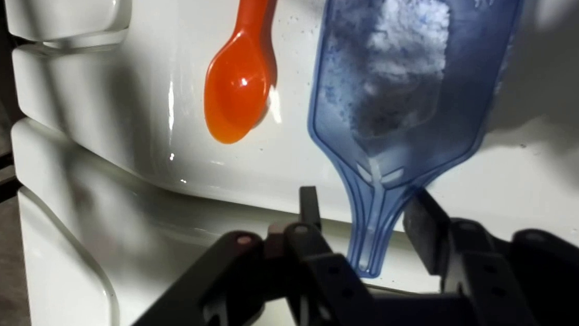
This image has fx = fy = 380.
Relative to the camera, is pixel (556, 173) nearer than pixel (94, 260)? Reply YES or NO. YES.
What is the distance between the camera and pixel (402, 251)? 24.6 cm.
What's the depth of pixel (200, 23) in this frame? 19.7 cm.
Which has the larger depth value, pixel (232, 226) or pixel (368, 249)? Pixel (232, 226).
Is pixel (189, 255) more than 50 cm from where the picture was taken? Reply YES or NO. NO.
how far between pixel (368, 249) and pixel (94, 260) 22.6 cm.
